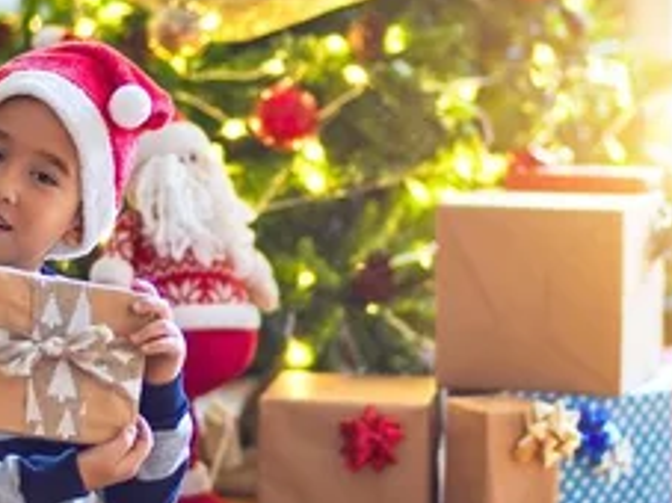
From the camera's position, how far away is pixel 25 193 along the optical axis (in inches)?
99.2

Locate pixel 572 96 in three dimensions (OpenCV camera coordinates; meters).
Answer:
(0.35, -0.23, 3.83)

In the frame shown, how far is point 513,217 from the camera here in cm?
311

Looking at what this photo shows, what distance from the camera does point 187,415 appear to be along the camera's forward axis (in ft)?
8.74

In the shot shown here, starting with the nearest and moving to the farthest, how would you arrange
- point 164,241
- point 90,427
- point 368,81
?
point 90,427 → point 164,241 → point 368,81

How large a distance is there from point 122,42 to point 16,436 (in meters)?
1.06

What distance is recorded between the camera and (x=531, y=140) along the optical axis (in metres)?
3.74

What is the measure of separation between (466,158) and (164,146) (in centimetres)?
73

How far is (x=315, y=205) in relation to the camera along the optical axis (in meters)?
3.63

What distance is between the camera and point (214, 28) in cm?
342

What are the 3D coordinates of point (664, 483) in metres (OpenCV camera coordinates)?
(0.41, 0.29, 3.19)

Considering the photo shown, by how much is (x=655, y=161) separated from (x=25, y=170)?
1.71m

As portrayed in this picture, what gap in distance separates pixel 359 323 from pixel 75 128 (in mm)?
1138

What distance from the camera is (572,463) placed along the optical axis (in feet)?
10.1

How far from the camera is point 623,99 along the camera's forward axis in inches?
155

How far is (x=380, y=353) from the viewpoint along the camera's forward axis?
361 cm

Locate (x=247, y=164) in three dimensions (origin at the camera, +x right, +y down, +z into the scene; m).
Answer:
(-0.12, -0.12, 3.48)

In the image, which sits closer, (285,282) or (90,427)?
(90,427)

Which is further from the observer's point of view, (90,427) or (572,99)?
(572,99)

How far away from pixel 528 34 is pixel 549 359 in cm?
76

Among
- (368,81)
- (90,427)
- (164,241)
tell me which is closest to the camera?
(90,427)

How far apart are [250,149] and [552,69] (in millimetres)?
516
